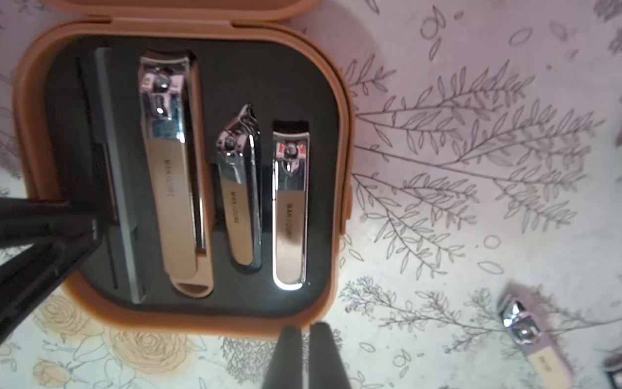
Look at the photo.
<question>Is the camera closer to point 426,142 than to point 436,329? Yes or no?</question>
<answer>Yes.</answer>
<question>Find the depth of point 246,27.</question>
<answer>Point 246,27 sits 9.3cm from the camera.</answer>
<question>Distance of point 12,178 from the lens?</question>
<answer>The range from the camera to point 12,178 is 13.3cm.</answer>
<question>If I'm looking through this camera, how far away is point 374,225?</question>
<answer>The distance between the lens and point 374,225 is 13.7cm.</answer>
